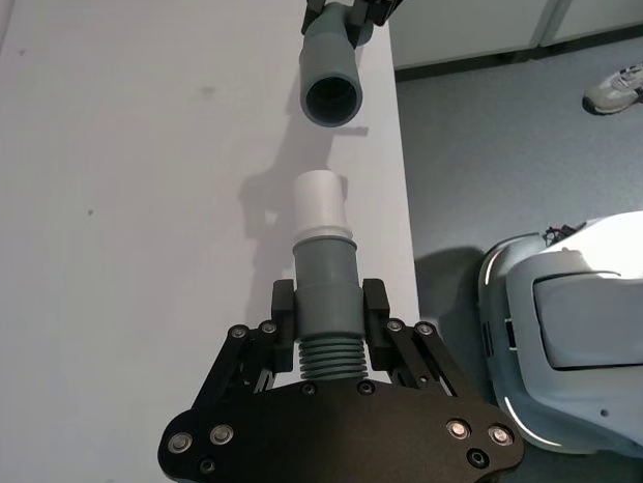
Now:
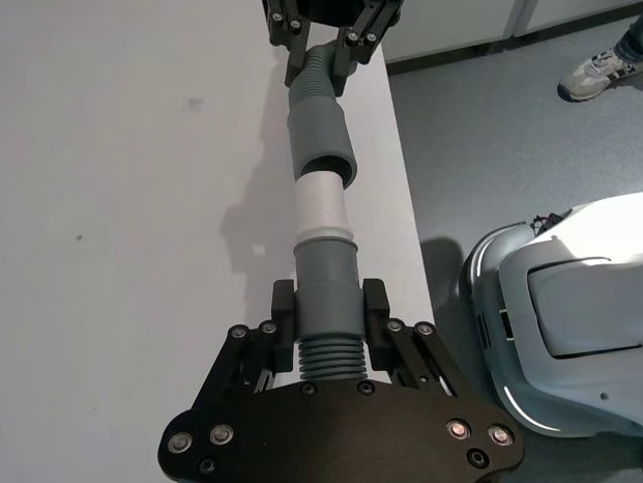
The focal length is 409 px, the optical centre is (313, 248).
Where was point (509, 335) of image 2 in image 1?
[512, 344]
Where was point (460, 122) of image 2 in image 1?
[479, 130]
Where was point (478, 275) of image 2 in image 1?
[486, 283]
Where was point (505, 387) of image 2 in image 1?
[506, 397]
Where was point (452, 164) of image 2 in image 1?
[469, 171]
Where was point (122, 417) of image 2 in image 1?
[117, 384]
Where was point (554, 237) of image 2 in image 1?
[564, 249]
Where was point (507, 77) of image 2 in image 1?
[531, 87]
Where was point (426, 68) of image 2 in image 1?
[448, 75]
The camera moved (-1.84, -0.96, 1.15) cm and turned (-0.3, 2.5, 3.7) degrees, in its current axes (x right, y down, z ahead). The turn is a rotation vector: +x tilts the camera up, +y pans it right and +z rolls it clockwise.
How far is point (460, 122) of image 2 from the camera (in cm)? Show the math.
Match in image 1: (479, 130)
Lens distortion: small
Without the rotation = (479, 130) rotated by (0.3, -2.5, -3.7) degrees = (451, 120)
Shift in x = 451 - 460 = -9 px, too small to triangulate
Depth by eye ≈ 107.6 cm
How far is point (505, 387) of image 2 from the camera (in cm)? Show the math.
Match in image 1: (506, 397)
Lens distortion: small
Without the rotation = (506, 397) rotated by (0.3, -2.5, -3.7) degrees = (493, 380)
Shift in x = 493 - 505 = -12 px
Pixels from centre = 493 - 313 = 180 px
Depth = (focal length · move right - pixels from centre · move ahead) / shift = (409 · (-1.84) - 180 · 1.15) / (-12) = (-752.56 - 207) / (-12) = -959.56 / (-12) = 80.0 cm
